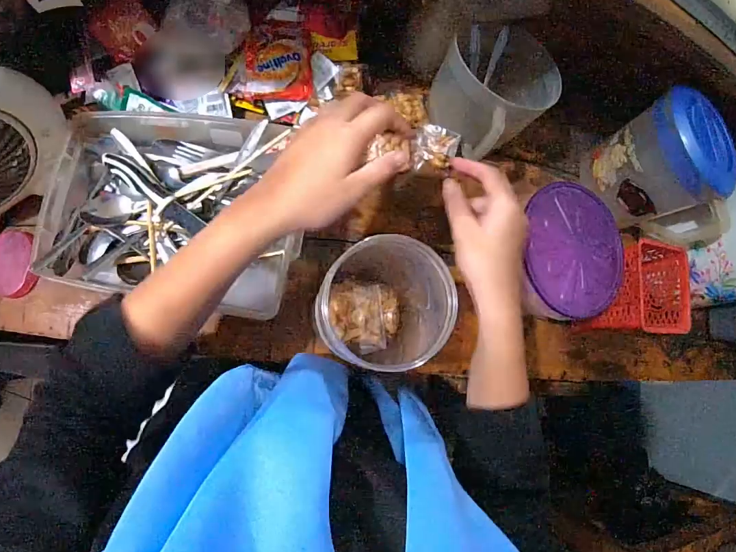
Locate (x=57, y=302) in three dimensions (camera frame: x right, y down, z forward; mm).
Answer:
(-381, 27, 416)

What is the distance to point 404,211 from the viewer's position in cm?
50.1

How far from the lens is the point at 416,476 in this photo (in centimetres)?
26.8

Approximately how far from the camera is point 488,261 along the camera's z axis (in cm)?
32.7

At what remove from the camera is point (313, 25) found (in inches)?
17.86

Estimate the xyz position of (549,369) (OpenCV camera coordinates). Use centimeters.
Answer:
(24.6, 11.8, 51.6)

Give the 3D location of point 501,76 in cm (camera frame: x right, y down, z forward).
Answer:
(16.2, -23.1, 43.4)

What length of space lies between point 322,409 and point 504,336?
163mm

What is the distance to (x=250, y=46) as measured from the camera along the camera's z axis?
43.1 centimetres

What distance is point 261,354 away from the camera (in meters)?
0.451

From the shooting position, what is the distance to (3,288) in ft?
1.307

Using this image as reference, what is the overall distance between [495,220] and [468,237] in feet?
0.086

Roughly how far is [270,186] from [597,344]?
0.486 meters

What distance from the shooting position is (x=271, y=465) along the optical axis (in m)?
0.218

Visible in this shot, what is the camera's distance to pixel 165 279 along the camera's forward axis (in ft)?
0.867
